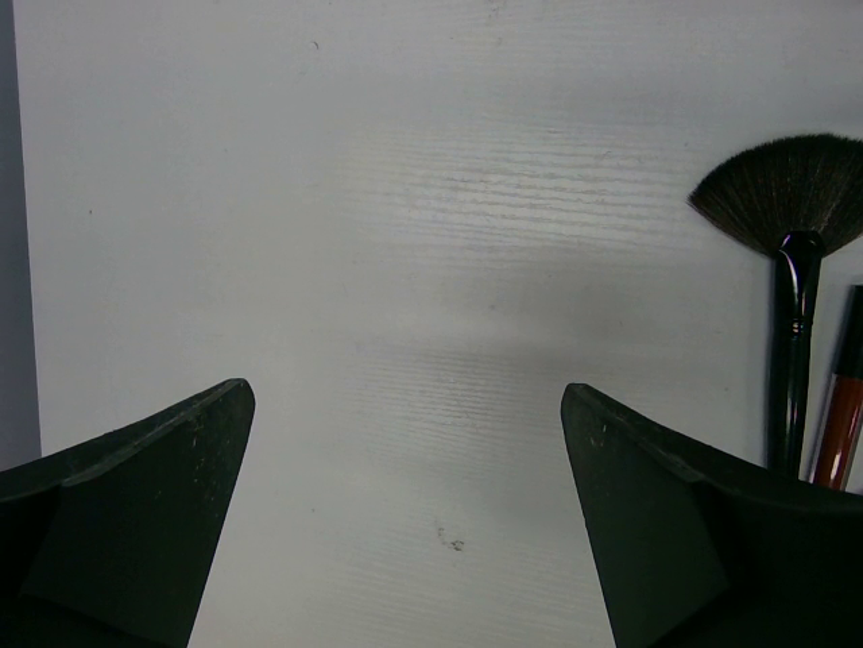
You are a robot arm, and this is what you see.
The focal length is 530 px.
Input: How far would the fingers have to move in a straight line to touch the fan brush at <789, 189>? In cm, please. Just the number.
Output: 18.4
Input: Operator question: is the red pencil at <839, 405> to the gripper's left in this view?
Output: No
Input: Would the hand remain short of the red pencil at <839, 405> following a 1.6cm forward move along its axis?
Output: Yes
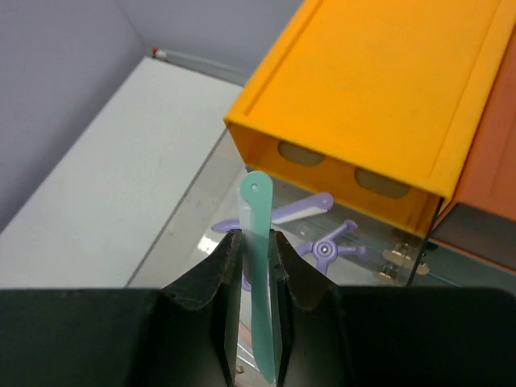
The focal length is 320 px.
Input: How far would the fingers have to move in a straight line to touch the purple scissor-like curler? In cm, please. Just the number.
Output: 10.5
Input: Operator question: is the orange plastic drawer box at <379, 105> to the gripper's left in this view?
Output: No
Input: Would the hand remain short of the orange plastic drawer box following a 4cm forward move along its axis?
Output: Yes
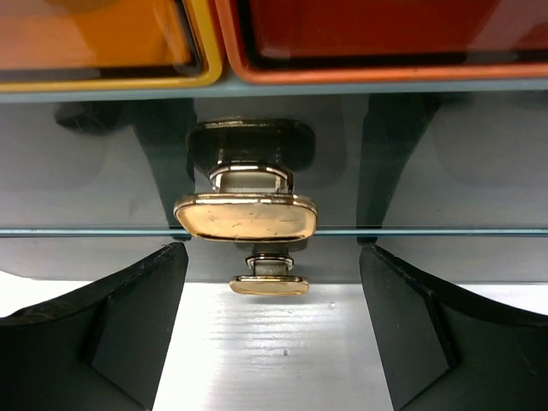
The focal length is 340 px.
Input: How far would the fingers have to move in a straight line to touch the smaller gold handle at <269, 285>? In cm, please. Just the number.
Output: 2.9
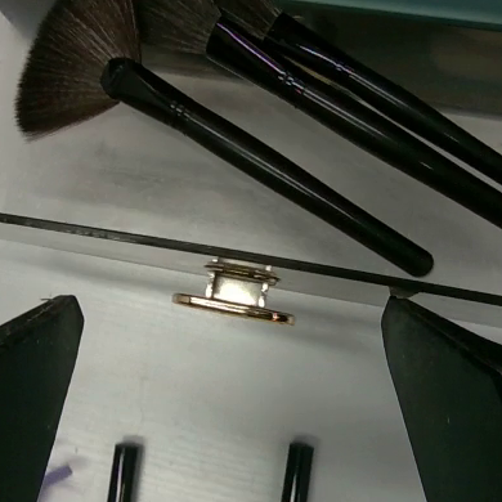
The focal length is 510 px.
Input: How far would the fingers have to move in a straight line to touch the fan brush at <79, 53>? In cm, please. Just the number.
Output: 12.9
